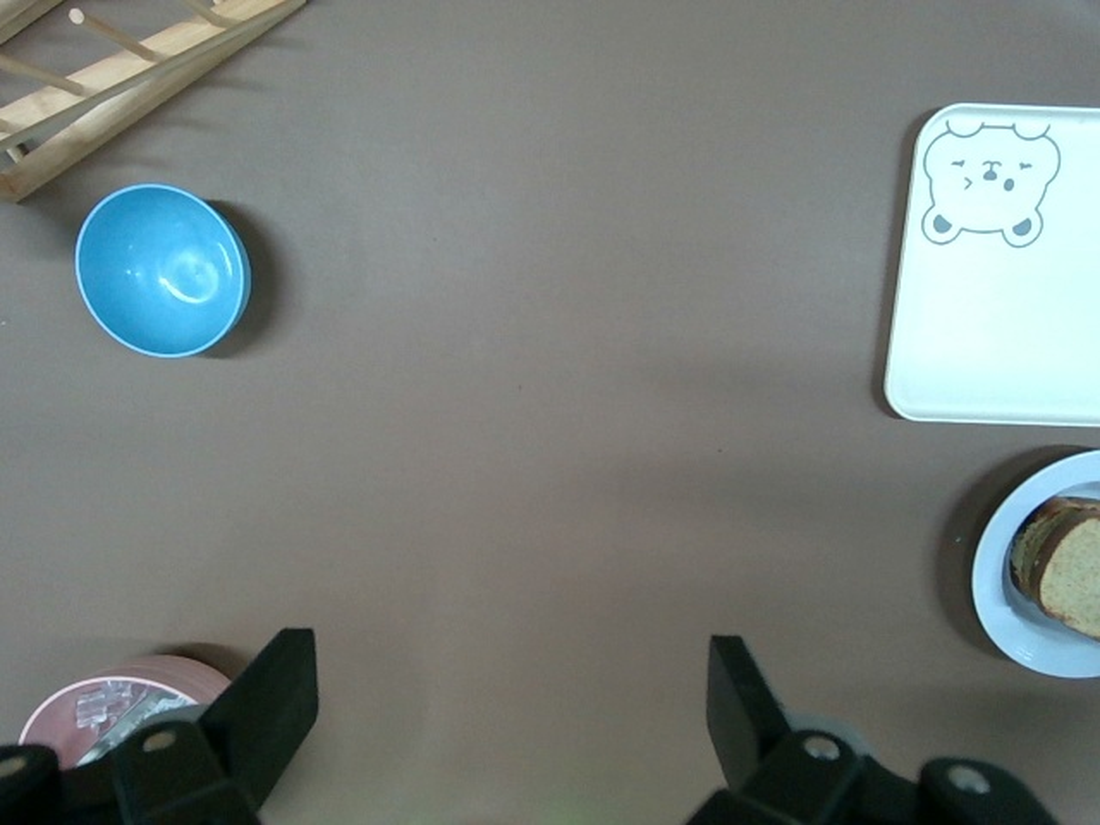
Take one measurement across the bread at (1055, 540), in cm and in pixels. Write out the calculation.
Real size ≈ 10.5 cm
Edge pixels: (1055, 497), (1055, 617)
Apparent size = 617 - 497 = 120 px
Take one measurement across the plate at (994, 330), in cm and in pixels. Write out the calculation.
Real size ≈ 26.7 cm
Edge pixels: (991, 421), (1003, 107)
Apparent size = √((1003 - 991)² + (421 - 107)²) = 314 px
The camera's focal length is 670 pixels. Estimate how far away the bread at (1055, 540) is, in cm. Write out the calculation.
Distance = focal length × real size / apparent size = 670 × 10.5 / 120 = 58.6 cm
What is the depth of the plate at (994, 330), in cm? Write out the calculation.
Distance = focal length × real size / apparent size = 670 × 26.7 / 314 = 57.0 cm
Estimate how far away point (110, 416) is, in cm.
60.0
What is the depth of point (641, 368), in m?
0.592
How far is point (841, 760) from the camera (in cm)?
10.2
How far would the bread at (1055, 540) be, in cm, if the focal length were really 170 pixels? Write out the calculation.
Distance = focal length × real size / apparent size = 170 × 10.5 / 120 = 14.9 cm
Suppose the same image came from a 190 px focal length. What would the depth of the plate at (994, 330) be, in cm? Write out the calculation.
Distance = focal length × real size / apparent size = 190 × 26.7 / 314 = 16.2 cm
